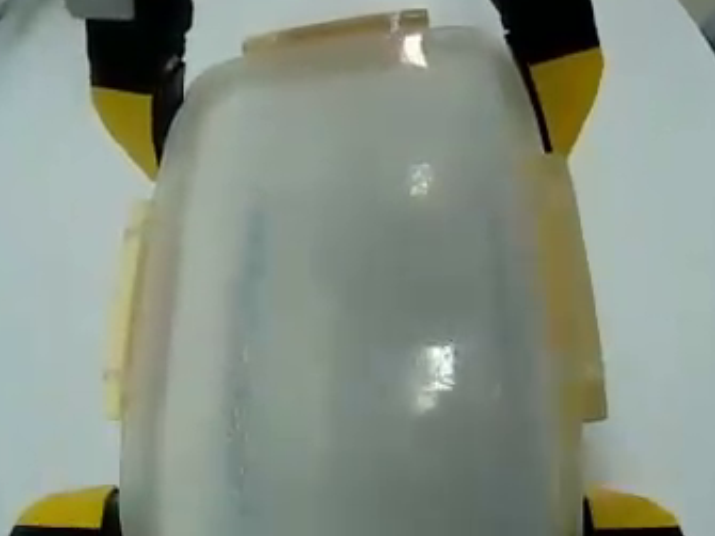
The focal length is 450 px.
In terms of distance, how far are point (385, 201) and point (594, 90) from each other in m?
0.06

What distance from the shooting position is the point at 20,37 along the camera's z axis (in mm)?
380

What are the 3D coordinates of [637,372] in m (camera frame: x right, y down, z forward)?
(0.105, 0.039, 0.143)

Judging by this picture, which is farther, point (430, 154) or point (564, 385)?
point (430, 154)

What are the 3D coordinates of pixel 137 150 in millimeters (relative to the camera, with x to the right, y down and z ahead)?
(-68, -37, 125)

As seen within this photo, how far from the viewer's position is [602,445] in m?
0.14

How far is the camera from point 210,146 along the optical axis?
0.386 feet

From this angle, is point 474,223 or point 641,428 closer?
point 474,223

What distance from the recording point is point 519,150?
10.1 cm

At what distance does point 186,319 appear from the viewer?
0.10 metres

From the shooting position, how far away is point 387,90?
11.3 cm

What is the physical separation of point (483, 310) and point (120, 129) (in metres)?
0.11

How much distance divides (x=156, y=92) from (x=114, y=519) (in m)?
0.11

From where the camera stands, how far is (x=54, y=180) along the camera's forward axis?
24.7 cm

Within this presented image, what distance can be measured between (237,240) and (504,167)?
6.6 cm

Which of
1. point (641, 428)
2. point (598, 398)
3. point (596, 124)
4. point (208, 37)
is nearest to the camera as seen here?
point (598, 398)

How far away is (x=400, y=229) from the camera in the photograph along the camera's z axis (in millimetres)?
100

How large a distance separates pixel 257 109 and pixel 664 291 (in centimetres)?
16.3

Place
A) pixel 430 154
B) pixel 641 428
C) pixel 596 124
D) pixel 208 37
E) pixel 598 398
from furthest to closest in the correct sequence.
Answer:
pixel 208 37
pixel 596 124
pixel 641 428
pixel 430 154
pixel 598 398

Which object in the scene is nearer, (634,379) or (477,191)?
(477,191)

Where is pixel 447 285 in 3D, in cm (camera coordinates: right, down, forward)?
(1.9, 0.4, 9.3)

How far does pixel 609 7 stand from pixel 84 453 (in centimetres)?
37.9

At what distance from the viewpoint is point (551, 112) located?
106mm
